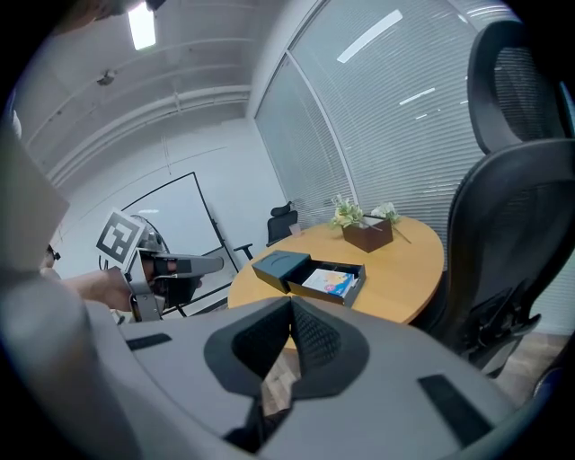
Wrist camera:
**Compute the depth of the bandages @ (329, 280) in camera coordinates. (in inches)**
Somewhere near 14.6in.

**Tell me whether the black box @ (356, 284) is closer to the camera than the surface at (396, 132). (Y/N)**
Y.

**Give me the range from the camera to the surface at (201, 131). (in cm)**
Its depth is about 153.0cm.

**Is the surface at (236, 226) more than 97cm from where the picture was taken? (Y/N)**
Y.

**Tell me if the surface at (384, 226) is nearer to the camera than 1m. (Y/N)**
Y.

